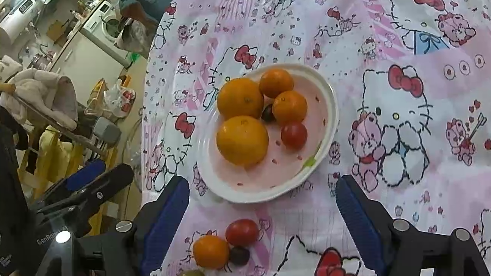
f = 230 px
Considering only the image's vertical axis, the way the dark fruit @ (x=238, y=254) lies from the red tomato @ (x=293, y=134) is down.
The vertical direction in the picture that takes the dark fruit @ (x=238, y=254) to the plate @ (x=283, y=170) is up.
